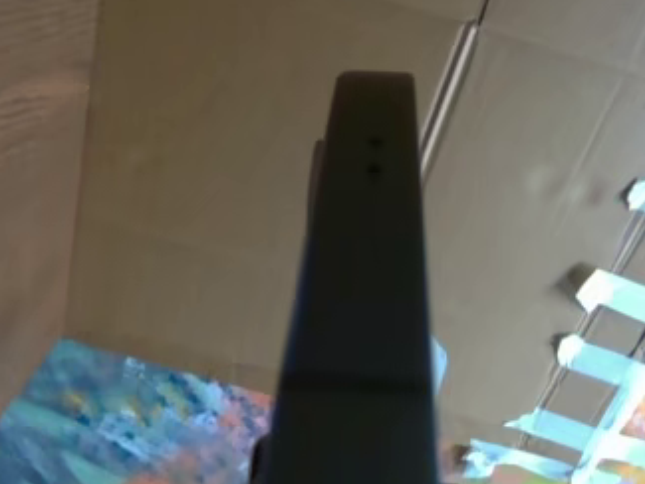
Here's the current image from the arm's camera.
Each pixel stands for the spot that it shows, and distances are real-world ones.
What's the as-the-crow-flies distance from the spot at pixel (258, 179) to the spot at pixel (24, 235)? Tell me briefly.
Answer: 0.31 m or so.
From where this photo was taken, how far away is the spot at pixel (10, 302)? Tell me briefly.
Answer: Somewhere near 0.74 m.
Please determine how far apart the spot at pixel (161, 18) and the spot at pixel (328, 32) are. Tell me briefly.
Answer: Just about 0.21 m.
